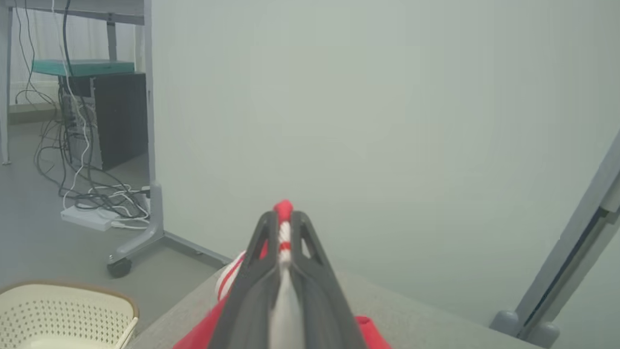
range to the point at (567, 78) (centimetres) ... 48.9
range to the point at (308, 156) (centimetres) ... 67.5
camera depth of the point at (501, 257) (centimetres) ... 59.0
